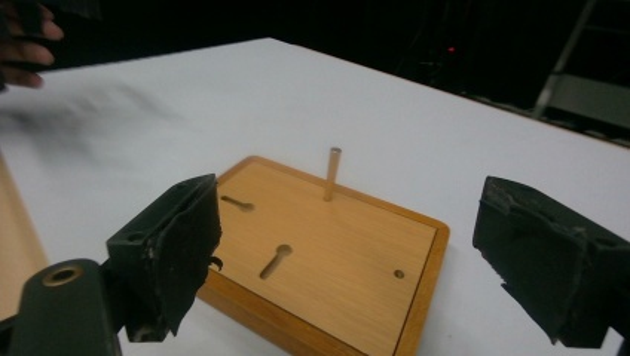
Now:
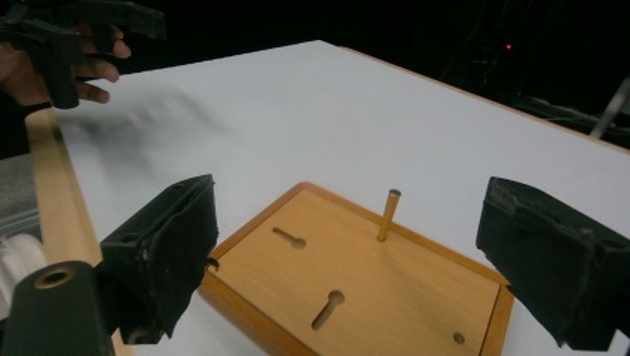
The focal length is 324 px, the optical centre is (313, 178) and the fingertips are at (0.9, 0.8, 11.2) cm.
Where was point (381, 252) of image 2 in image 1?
[327, 210]
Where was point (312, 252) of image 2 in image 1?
[261, 215]
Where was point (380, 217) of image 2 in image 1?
[325, 181]
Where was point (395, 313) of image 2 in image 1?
[341, 259]
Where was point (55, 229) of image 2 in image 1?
out of view
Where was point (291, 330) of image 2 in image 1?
[239, 280]
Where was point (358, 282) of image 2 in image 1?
[306, 236]
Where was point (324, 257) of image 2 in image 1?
[272, 217]
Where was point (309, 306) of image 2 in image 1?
[257, 259]
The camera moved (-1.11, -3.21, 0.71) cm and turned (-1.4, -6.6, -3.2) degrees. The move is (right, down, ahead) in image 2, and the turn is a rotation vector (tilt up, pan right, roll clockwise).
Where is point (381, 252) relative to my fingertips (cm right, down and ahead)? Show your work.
In image 1: (327, 210)
Lens distortion: small
Without the rotation = (327, 210) rotated by (1.4, 6.6, 3.2) degrees = (363, 204)
Parallax in y = 204 − 252 = -48 px
Pixels from centre = 204 − 178 = 26 px
Depth = (focal length × move down − pixels from centre × move ahead) ÷ parallax = (324 × (-3.21) − 26 × 0.71) ÷ (-48) = (-1040.04 − 18.46) ÷ (-48) = -1058.5 ÷ (-48) = 22.1 cm
Right of the camera = (x − centre x) × depth ÷ focal length = (381 − 313) × 22.1 ÷ 324 = 4.6 cm
Down from the camera = (y − centre y) × depth ÷ focal length = (252 − 178) × 22.1 ÷ 324 = 5.0 cm
From the fingertips = (right, down, depth) − fingertips = (4.6, 5.0, 22.1) − (0.9, 0.8, 11.2) = (3.7, 4.2, 10.9) cm
Between the fingers? no
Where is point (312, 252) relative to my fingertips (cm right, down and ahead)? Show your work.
In image 1: (261, 215)
Lens distortion: small
Without the rotation = (261, 215) rotated by (1.4, 6.6, 3.2) degrees = (297, 205)
Parallax in y = 205 − 252 = -47 px
Pixels from centre = 205 − 178 = 27 px
Depth = (focal length × move down − pixels from centre × move ahead) ÷ parallax = (324 × (-3.21) − 27 × 0.71) ÷ (-47) = (-1040.04 − 19.17) ÷ (-47) = -1059.21 ÷ (-47) = 22.5 cm
Right of the camera = (x − centre x) × depth ÷ focal length = (312 − 313) × 22.5 ÷ 324 = -0.1 cm
Down from the camera = (y − centre y) × depth ÷ focal length = (252 − 178) × 22.5 ÷ 324 = 5.1 cm
From the fingertips = (right, down, depth) − fingertips = (-0.1, 5.1, 22.5) − (0.9, 0.8, 11.2) = (-1.0, 4.3, 11.3) cm
Between the fingers? no
